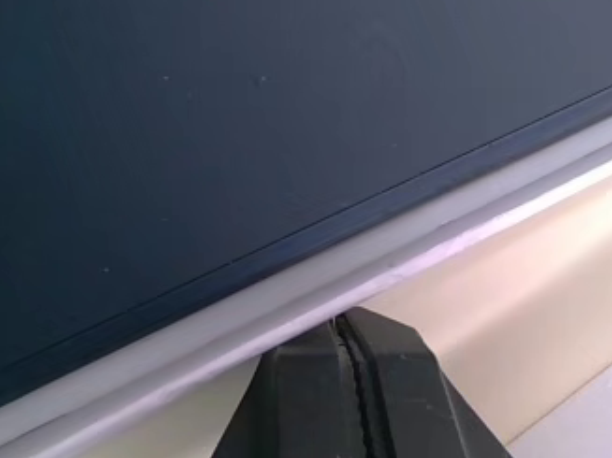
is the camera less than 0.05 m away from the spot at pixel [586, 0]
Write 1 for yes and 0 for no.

0

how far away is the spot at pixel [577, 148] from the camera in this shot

The depth of the spot at pixel [577, 148] is 0.113 m.

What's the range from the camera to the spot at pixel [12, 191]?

The estimated depth of the spot at pixel [12, 191] from the camera is 0.076 m.

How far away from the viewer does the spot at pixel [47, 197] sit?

Looking through the camera, the spot at pixel [47, 197] is about 0.077 m away.

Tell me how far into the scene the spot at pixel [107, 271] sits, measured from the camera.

From where the picture was taken, the spot at pixel [107, 271] is about 0.080 m away.

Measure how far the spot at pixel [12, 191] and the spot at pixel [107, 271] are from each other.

Taking depth into account, the spot at pixel [12, 191] and the spot at pixel [107, 271] are 0.013 m apart.

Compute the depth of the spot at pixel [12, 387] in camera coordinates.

The distance from the camera to the spot at pixel [12, 387] is 0.076 m.

